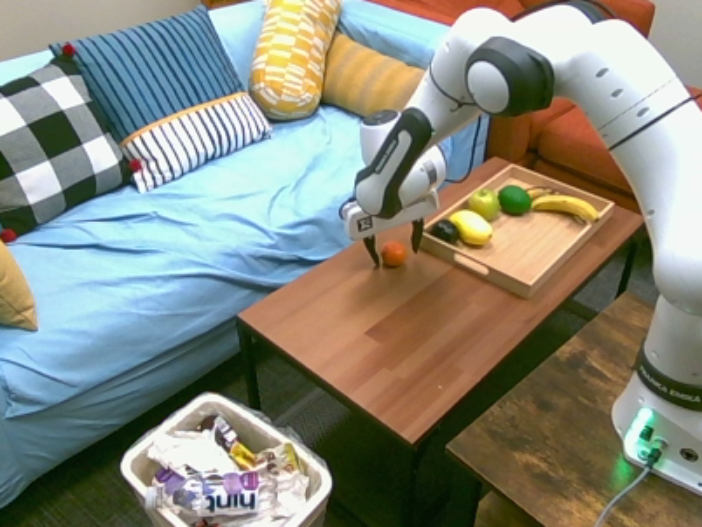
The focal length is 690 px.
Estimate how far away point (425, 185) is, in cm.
121.3
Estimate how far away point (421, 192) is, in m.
1.214
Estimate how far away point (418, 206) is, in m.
1.395
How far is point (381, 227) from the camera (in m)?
1.391
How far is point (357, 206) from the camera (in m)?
1.355
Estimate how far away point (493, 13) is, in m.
0.950
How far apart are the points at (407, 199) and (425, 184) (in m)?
0.048
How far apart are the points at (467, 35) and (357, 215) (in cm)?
48.5
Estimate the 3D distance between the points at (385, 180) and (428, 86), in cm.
18.3
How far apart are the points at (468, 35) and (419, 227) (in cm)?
54.8
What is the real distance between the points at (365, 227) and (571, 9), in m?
0.621
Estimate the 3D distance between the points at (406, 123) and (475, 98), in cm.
11.5
